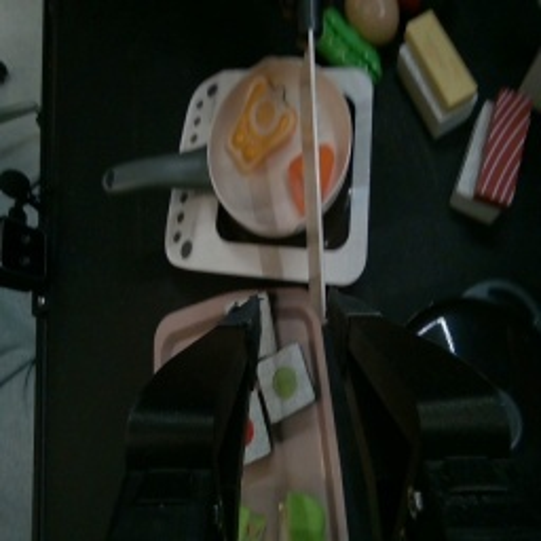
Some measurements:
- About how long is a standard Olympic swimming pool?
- A standard Olympic swimming pool is 50 metres long.
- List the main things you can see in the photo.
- Toy stove, pan, toy food, pink tray, blocks, gripper fingers
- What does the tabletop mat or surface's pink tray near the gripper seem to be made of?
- Plastic
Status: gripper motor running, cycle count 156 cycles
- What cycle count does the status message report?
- 156 cycles
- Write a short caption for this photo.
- A robot gripper hovers over a play kitchen set on a dark table.
- Identify the one closer to the camera: the spot at pixel [127, 339] or the spot at pixel [260, 497].
- the spot at pixel [260, 497]
- From the spot at pixel [381, 148], how far is the frying pan at [275, 159]?
- 11.3 cm
